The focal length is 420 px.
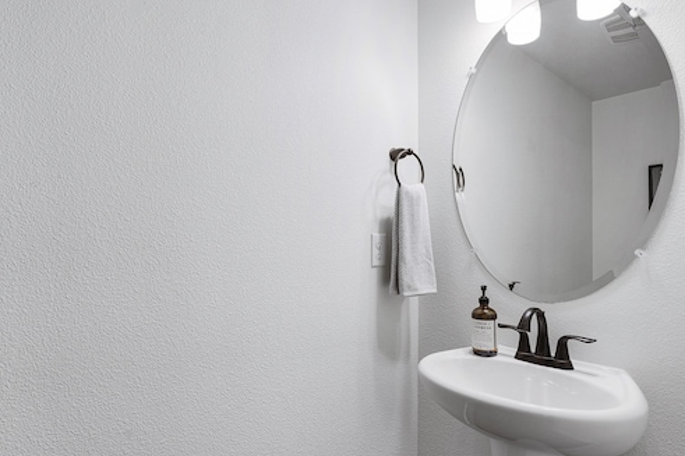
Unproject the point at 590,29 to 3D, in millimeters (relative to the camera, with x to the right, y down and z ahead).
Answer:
(742, -593, 1320)

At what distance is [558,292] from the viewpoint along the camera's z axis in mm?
1340

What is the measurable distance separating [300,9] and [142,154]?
714 millimetres

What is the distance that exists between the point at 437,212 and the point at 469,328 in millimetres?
455

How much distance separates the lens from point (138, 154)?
99cm

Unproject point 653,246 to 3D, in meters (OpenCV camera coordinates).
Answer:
(0.83, 0.05, 1.16)

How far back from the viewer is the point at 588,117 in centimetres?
134

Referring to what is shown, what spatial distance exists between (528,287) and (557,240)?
18 centimetres

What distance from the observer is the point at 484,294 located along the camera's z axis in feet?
4.86

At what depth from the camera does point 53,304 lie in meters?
0.86

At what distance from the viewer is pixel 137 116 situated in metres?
1.00

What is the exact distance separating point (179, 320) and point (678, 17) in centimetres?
151

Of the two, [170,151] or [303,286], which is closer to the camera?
[170,151]

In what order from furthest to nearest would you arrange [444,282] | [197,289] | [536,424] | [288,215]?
[444,282], [288,215], [197,289], [536,424]

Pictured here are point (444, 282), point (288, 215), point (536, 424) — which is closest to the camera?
point (536, 424)

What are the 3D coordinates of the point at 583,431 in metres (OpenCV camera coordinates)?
(0.50, 0.43, 0.88)

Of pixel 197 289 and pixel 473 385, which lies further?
pixel 473 385

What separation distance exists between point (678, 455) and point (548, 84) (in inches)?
43.9

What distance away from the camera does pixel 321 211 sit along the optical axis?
4.54 feet

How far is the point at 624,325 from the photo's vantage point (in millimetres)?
1203

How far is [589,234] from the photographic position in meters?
1.30

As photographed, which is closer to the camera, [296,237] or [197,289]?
[197,289]

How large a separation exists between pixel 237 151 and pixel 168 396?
681 millimetres
